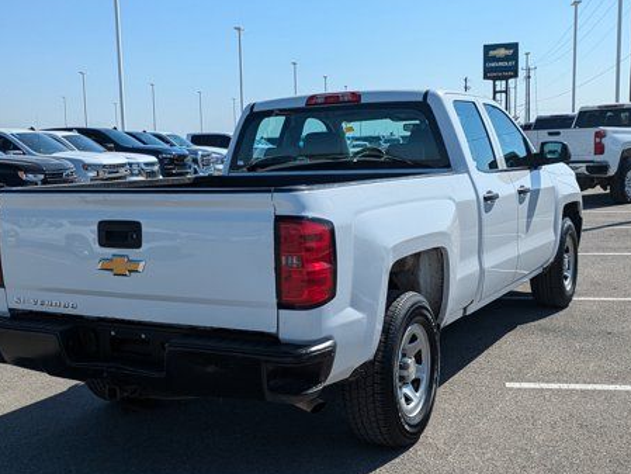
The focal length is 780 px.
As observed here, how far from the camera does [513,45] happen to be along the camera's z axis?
237 feet

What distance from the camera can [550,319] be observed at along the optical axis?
690 cm

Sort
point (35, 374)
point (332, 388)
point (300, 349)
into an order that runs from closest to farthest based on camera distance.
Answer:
1. point (300, 349)
2. point (332, 388)
3. point (35, 374)

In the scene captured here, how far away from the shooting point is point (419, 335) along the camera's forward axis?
14.0 feet

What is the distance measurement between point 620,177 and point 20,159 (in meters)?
11.9

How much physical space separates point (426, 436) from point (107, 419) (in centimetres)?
190

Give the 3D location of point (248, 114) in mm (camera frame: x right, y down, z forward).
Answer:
(-508, -917, 5846)

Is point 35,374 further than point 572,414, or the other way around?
point 35,374

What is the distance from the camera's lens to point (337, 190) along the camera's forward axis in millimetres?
3454

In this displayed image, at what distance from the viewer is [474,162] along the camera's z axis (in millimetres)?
5213

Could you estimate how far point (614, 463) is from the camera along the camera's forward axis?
3881mm

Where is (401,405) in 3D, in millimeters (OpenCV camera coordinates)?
(438, 864, 4003)

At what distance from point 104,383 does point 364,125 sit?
2623mm

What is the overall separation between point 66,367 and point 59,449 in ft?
2.37

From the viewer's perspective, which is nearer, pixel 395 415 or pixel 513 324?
pixel 395 415

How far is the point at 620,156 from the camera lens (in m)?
16.5

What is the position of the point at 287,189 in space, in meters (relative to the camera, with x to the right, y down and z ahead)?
(-0.12, -0.20, 3.26)

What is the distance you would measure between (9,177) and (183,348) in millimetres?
9863

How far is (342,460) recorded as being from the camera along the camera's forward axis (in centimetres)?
401

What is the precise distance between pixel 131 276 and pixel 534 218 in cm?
367

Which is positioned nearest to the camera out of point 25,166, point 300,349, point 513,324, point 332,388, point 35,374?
point 300,349

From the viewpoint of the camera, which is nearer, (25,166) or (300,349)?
(300,349)

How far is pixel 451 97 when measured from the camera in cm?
536
